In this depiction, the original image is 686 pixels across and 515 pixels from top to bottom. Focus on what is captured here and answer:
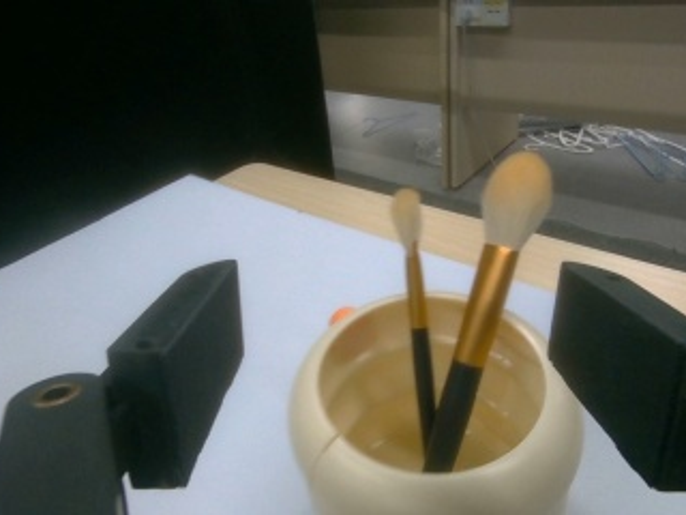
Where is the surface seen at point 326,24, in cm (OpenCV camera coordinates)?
(-6.0, -89.5, 178.9)

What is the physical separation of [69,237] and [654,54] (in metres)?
1.378

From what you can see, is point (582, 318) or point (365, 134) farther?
point (365, 134)

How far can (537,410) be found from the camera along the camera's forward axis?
16.3 cm

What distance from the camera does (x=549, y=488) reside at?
13.6cm

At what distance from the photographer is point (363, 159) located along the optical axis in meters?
2.131

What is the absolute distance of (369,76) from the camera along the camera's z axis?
1791mm

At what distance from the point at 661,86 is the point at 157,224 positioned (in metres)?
1.322

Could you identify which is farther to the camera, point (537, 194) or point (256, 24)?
point (256, 24)

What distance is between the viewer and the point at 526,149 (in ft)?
6.525

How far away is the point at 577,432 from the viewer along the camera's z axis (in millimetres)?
145

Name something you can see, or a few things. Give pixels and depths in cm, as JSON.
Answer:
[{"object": "gold ferrule", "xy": [487, 312], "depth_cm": 16.8}, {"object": "cup", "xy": [440, 490], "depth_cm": 13.3}]

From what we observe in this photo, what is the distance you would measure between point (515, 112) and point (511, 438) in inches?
57.83

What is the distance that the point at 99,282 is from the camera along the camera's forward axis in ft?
1.369

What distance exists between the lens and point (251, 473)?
252 millimetres

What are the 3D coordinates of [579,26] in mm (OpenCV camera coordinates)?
(644, -626, 1241)

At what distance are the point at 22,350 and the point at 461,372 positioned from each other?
13.45 inches

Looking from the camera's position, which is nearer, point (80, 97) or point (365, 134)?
point (80, 97)
